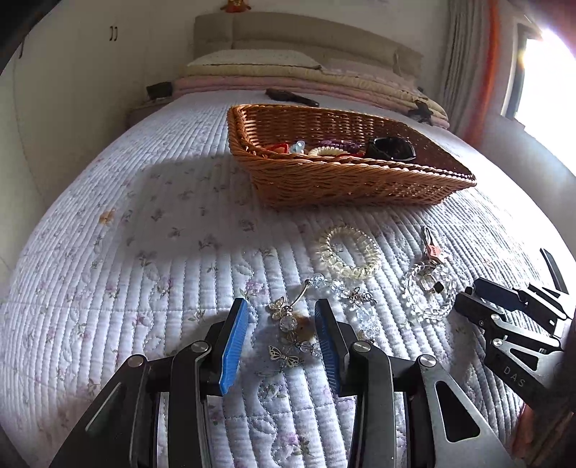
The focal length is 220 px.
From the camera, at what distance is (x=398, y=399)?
93mm

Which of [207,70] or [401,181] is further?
[207,70]

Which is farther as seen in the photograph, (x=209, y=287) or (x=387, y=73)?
(x=387, y=73)

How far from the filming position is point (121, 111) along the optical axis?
1.044 metres

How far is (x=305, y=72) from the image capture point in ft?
2.892

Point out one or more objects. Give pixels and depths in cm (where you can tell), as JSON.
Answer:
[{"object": "butterfly charm chain", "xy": [288, 335]}, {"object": "wicker basket", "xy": [346, 187], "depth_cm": 17.5}, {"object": "clear bead bracelet", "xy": [428, 288]}, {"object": "coiled hair tie", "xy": [347, 252]}]

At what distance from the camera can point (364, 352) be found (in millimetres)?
73

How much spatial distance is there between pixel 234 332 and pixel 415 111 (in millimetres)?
1507

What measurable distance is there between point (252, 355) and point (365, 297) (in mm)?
82

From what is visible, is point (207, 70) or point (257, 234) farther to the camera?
point (207, 70)

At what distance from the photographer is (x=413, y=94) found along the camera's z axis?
97.1 centimetres

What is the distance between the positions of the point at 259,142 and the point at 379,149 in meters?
0.159

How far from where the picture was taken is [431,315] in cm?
13.2

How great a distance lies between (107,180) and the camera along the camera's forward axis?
221mm

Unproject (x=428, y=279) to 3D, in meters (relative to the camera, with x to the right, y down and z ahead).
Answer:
(0.121, 0.028, 0.156)

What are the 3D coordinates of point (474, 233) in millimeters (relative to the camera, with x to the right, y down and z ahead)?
(253, -18, 212)

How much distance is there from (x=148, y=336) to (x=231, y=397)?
0.199ft

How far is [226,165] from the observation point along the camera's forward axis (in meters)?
0.249
